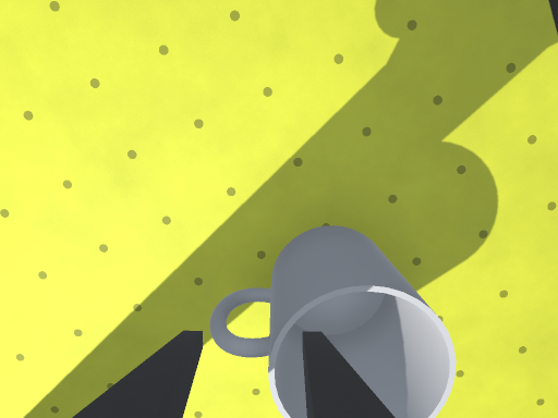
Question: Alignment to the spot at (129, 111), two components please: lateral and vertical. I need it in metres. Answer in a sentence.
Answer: For a straight-on approach to the spot at (129, 111), shift the end effector 0.099 m to the left and 0.080 m up.

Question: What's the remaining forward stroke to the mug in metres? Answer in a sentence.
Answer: Measured along the approach axis, the fingertips are short of the mug by 0.156 m.

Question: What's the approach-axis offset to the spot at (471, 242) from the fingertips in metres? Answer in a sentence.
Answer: To be level with the spot at (471, 242), the gripper must still advance 0.162 m.

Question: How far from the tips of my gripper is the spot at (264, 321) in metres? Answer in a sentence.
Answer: The distance separating the spot at (264, 321) from the fingertips is 0.179 m.

